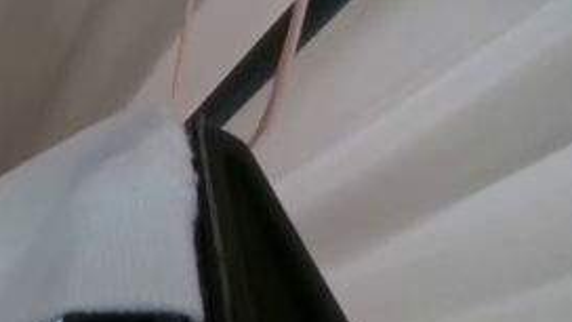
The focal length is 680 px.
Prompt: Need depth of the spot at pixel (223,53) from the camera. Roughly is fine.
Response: 0.76 meters

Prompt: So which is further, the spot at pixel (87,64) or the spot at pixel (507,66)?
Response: the spot at pixel (87,64)

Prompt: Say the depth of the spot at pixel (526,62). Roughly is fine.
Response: 0.70 meters

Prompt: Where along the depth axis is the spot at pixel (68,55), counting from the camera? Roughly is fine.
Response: 0.81 meters

